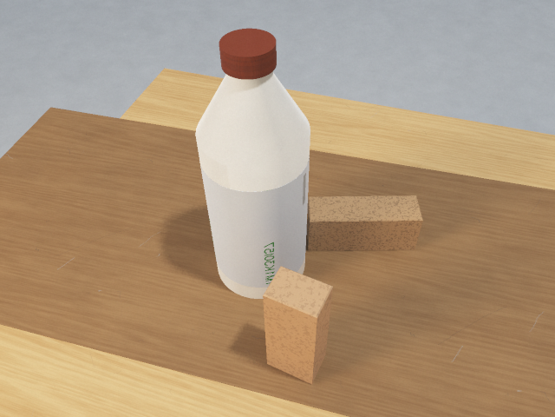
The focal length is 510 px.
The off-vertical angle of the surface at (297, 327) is 0 degrees.
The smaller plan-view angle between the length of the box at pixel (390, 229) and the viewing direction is 89 degrees.
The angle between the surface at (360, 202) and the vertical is 90 degrees.
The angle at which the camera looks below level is 47 degrees.
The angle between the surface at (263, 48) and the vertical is 89 degrees.
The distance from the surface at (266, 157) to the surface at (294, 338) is 11 cm.
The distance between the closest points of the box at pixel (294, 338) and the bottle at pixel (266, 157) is 3 cm.
